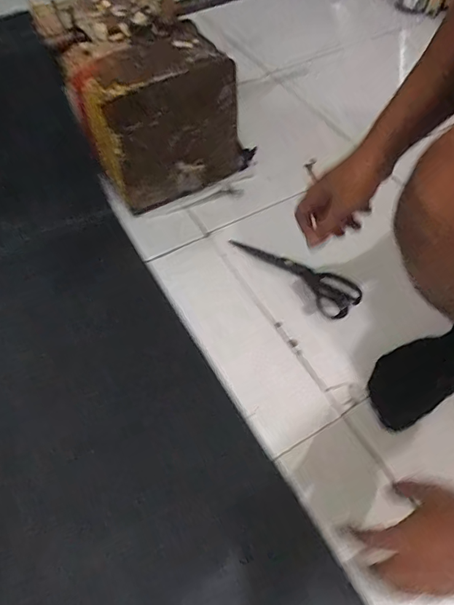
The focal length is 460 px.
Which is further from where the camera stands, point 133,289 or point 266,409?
point 133,289

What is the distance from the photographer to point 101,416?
0.753m

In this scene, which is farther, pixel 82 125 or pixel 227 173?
pixel 227 173

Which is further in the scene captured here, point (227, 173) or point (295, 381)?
point (227, 173)

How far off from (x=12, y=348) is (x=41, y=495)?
231 mm

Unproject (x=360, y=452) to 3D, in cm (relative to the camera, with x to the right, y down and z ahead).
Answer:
(18.0, 20.1, 60.5)

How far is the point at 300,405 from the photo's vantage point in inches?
25.26

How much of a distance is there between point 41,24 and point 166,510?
773mm

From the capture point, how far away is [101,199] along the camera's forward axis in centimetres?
79.5

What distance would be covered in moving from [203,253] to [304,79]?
0.603m

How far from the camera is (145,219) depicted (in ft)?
2.763

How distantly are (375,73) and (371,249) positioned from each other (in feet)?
2.190

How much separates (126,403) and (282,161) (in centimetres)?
55.9

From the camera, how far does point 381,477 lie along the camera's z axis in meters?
0.584

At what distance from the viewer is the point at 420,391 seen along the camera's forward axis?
24.92 inches

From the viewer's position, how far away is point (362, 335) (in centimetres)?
69.3

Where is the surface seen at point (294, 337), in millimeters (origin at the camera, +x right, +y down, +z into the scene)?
(105, 55, 703)

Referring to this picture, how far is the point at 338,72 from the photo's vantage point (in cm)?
114.1

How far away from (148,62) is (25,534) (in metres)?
0.730

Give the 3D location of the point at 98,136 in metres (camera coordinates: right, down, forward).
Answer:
(-0.193, -0.251, 0.710)

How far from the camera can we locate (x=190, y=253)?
807 millimetres

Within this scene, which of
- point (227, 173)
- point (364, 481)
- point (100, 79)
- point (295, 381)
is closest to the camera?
point (364, 481)

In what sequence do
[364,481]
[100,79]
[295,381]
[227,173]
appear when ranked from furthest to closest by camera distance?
[227,173]
[100,79]
[295,381]
[364,481]
